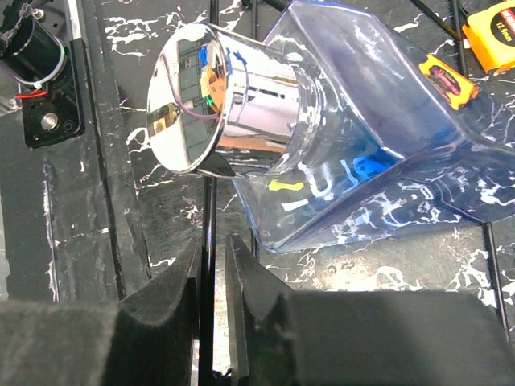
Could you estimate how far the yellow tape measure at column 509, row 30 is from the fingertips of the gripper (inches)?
13.3 in.
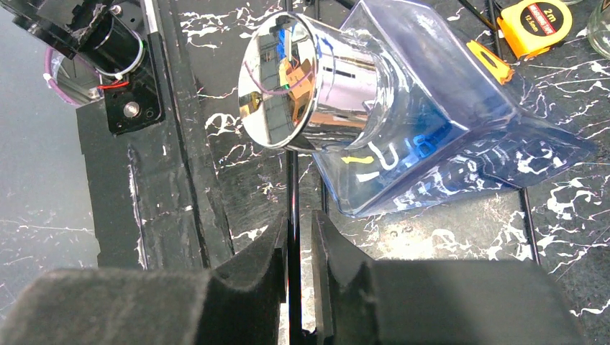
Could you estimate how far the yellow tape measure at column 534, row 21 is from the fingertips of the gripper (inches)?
13.3 in.
